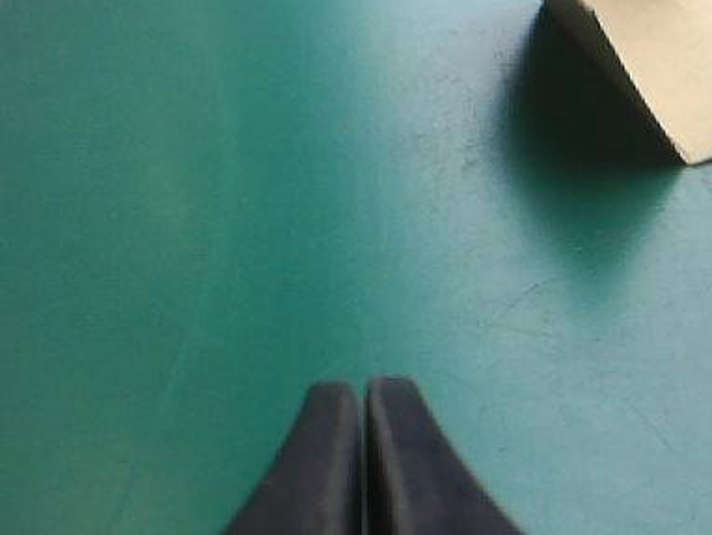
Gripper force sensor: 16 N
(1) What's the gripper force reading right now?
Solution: 16 N
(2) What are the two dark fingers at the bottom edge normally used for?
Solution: Gripping and picking up objects
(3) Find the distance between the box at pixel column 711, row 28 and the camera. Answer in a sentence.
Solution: From the viewpoint of this photo, the box at pixel column 711, row 28 is 50.1 cm away.
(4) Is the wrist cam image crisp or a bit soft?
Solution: A bit soft and grainy
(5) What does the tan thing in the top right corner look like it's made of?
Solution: Probably cardboard
